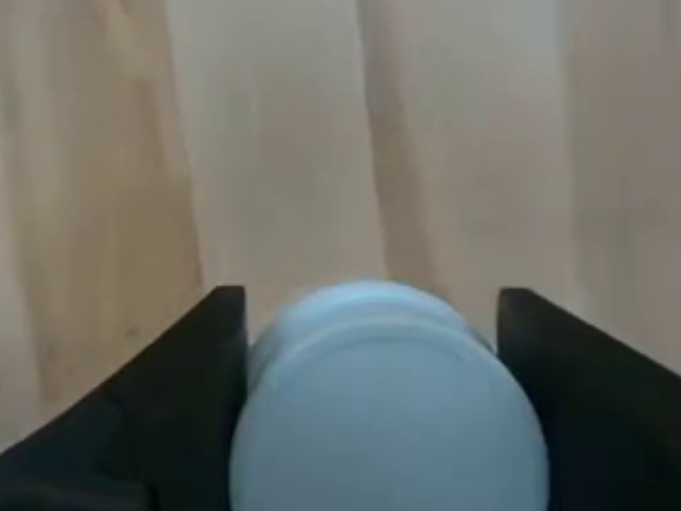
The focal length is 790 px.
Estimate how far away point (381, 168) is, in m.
0.190
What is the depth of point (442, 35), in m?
0.187
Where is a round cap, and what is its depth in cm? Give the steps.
Position in the image: (388, 458)
Opposite edges: (233, 449), (544, 449)
Apparent span = 544 - 233 = 311 px
Actual span ≈ 3.4 cm
Distance = focal length * actual span / apparent span = 790 * 3.4 / 311 = 8.6 cm
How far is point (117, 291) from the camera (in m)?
0.192
